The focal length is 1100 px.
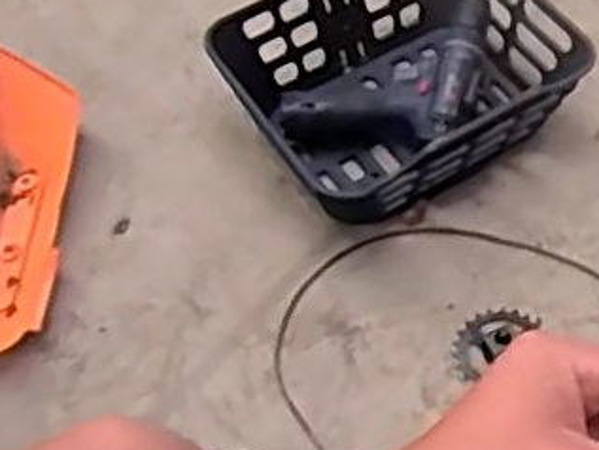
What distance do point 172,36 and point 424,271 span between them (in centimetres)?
42.7

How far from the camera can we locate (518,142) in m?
1.13

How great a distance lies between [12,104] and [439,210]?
45.0 cm

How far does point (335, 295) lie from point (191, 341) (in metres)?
0.14

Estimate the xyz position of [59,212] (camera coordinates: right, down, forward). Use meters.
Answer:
(-0.235, -0.013, 1.147)

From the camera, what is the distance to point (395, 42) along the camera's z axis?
121.1cm

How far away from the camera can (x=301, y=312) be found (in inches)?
41.35

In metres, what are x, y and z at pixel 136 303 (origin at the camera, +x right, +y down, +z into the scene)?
(-0.148, 0.072, 1.061)

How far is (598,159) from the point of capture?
1.12 meters

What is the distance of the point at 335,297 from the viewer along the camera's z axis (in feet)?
3.48

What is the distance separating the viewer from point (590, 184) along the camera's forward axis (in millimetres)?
1102

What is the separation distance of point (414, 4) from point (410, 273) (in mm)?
331

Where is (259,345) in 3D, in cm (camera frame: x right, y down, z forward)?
(-3.4, 10.9, 103.0)

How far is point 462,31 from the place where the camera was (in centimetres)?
112.9

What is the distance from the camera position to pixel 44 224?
1.13 metres

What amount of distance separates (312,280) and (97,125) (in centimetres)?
31.6

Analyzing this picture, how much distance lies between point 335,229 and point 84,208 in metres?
0.26

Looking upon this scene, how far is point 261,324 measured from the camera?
1.04 m
